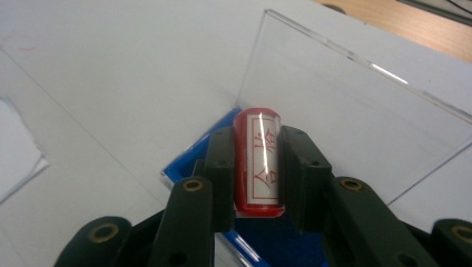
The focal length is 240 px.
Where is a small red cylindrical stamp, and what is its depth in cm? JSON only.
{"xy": [257, 201], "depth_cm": 8.8}
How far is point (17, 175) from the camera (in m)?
0.204
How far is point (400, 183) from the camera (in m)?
0.191
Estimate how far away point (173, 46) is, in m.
0.276
